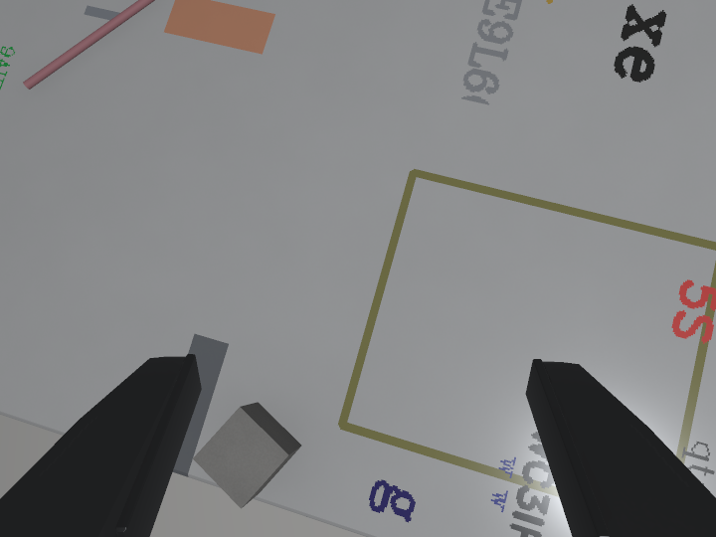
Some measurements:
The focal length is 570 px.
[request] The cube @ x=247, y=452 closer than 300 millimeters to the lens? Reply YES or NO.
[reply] YES
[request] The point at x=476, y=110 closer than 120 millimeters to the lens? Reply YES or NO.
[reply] NO
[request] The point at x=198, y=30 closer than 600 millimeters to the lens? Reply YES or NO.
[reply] YES
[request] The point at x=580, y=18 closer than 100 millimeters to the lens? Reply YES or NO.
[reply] NO
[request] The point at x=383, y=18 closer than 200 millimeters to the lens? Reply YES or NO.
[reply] NO
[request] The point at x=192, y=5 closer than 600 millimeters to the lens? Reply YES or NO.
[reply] YES
